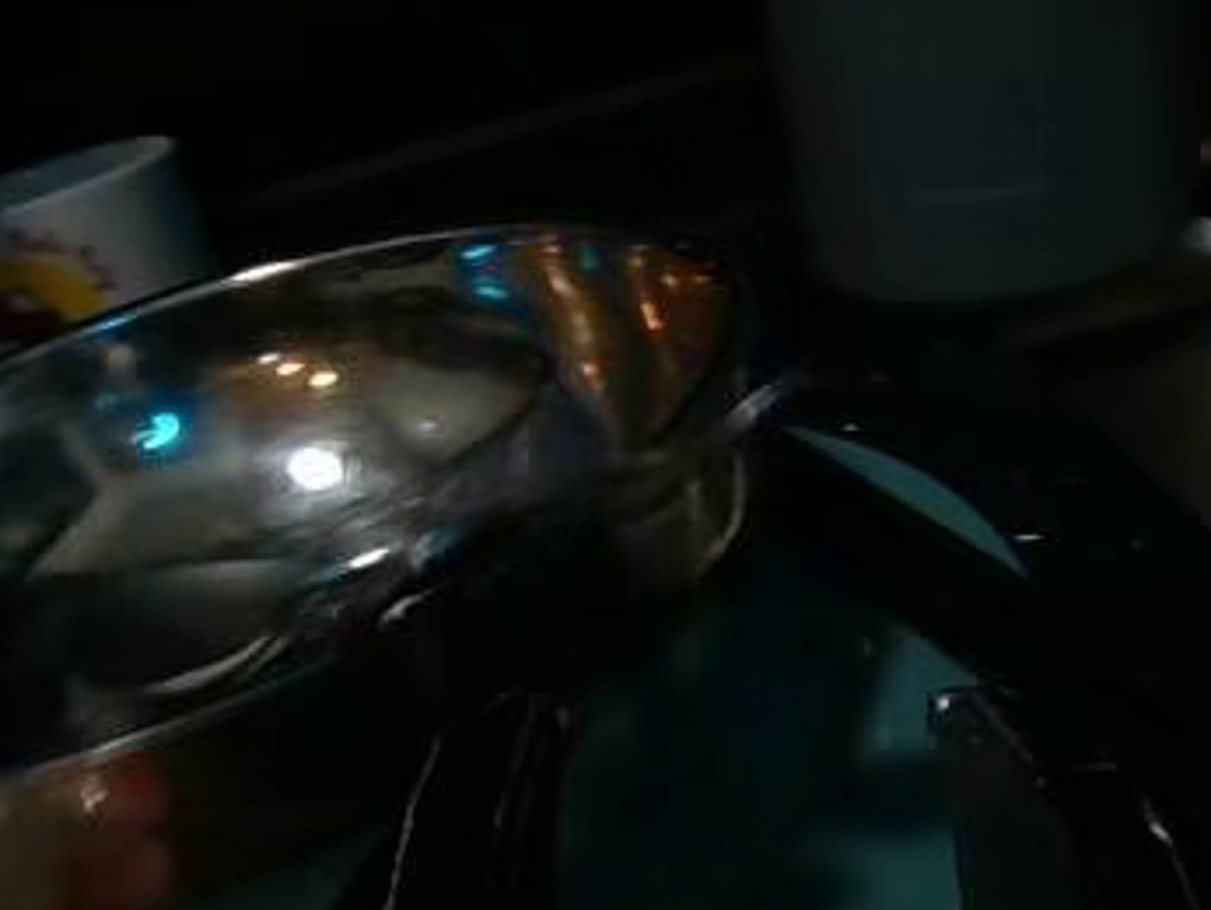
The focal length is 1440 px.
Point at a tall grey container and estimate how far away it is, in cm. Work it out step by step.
Pixel: (978, 1)
Edges: (768, 24), (1198, 24)
Size in the image = 1198 - 768 = 430 px
True size ≈ 11.8 cm
Distance = focal length · true size / size in the image = 1440 · 11.8 / 430 = 39.5 cm
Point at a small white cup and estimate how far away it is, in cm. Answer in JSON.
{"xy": [47, 229], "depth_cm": 43.2}
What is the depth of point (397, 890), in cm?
8.2
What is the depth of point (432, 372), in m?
0.279
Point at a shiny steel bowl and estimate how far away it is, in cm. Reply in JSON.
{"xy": [169, 495], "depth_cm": 27.2}
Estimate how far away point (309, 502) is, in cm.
27.1
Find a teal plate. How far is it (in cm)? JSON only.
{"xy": [726, 859], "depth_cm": 20.8}
